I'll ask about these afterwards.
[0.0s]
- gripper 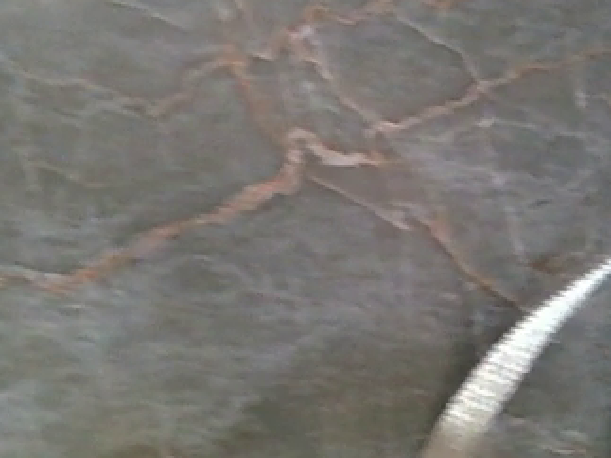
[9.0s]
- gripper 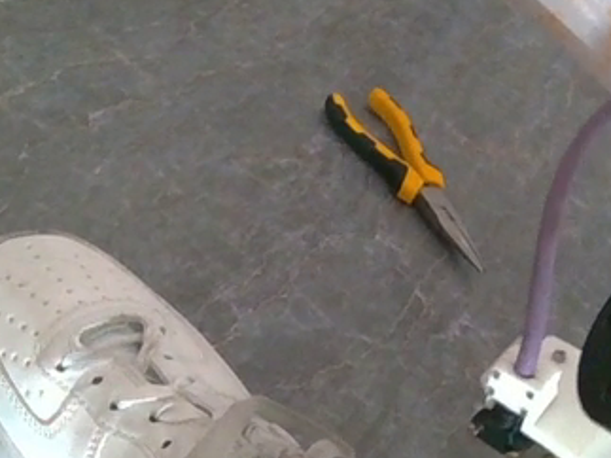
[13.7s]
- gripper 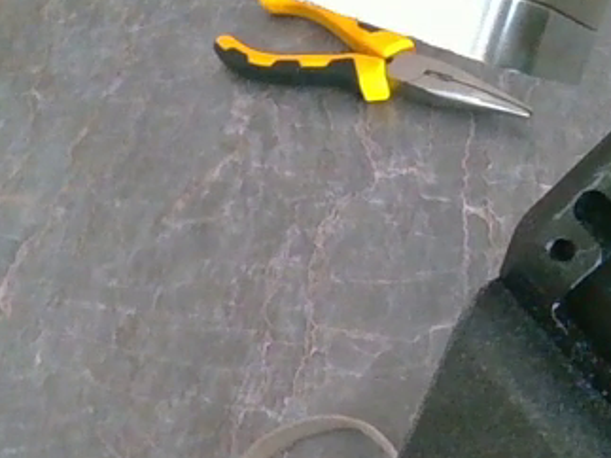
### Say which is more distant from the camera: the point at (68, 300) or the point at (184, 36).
The point at (184, 36).

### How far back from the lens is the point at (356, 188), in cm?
32.8cm.

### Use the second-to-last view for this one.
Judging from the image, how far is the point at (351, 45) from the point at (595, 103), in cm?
24.1cm.

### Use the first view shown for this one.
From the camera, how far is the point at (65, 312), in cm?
10.7cm.

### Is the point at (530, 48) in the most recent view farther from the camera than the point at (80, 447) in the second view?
Nope.

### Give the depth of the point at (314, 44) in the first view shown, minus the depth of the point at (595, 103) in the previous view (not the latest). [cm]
-56.2cm.

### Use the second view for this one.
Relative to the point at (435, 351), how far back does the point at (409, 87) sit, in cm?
17.0cm.

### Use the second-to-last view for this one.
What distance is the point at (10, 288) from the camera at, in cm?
29.5cm.

